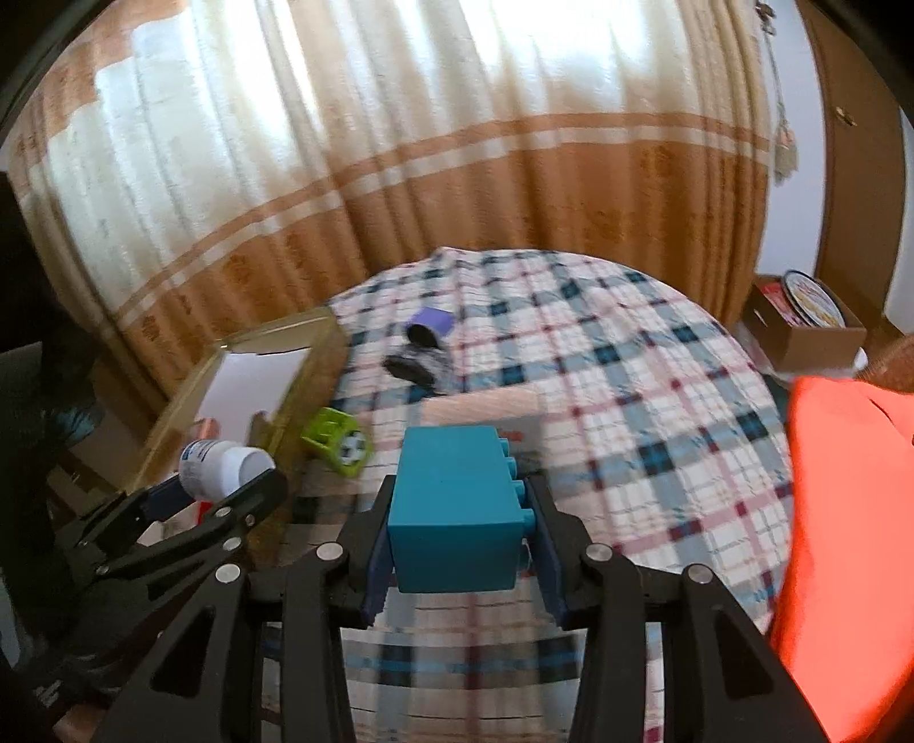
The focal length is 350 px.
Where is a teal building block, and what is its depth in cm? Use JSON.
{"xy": [458, 524], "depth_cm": 9.1}
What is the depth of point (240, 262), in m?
0.654
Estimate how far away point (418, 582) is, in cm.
9.8
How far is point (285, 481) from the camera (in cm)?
15.5
